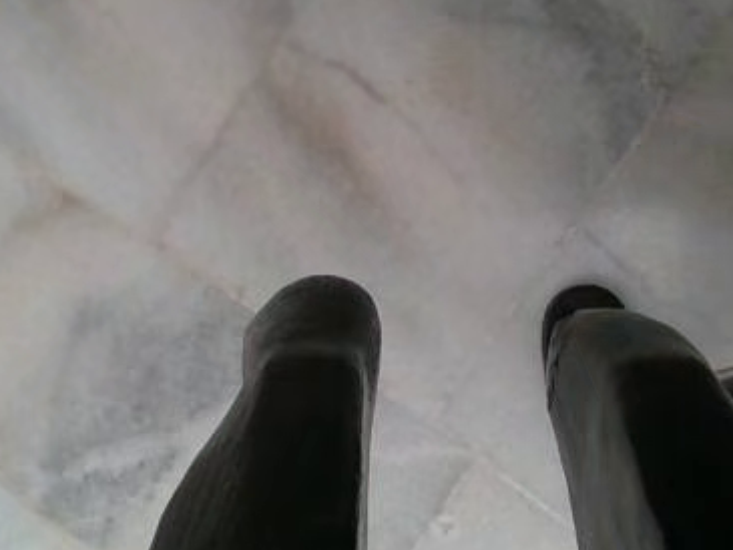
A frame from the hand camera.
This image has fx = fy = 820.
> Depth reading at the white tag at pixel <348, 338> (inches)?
I can't see the white tag here.
> What is the depth value of the pale marble floor at pixel <404, 101> (inches)?
Around 25.0 inches.
> please estimate depth for the spot at <189, 53>
Measure in inches.
Around 26.1 inches.
